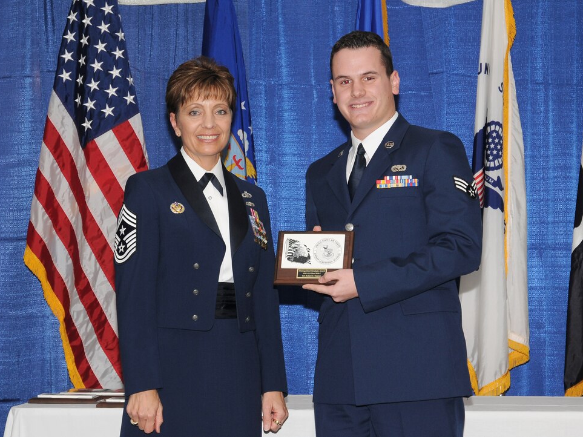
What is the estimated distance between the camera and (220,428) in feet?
6.65

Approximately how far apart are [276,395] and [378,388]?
0.43m

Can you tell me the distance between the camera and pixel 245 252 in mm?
2191

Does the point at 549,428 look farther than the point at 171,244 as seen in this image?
Yes

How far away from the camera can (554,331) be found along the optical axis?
4028 millimetres

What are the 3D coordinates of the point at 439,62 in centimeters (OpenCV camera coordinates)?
(98, -103, 415)

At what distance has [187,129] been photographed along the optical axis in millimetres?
2244

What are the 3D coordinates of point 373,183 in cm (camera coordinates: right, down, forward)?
(28, -12, 213)

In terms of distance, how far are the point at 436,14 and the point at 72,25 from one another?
2.33 metres

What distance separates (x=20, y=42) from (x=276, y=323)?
3.03 meters

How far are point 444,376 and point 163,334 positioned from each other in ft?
2.95

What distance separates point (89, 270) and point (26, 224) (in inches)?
26.5

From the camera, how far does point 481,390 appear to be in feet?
12.1

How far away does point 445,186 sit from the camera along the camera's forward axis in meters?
2.04

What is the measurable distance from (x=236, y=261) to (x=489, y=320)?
2100mm

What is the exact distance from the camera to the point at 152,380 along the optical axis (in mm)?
1959

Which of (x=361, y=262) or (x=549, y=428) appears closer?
(x=361, y=262)

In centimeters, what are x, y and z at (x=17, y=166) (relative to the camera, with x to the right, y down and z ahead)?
(-181, -34, 421)

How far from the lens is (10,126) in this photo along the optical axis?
4.23m

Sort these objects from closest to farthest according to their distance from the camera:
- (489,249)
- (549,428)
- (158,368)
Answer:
1. (158,368)
2. (549,428)
3. (489,249)

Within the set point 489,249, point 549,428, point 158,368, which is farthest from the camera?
point 489,249

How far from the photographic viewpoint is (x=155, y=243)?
81.3 inches

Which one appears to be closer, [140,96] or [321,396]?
[321,396]
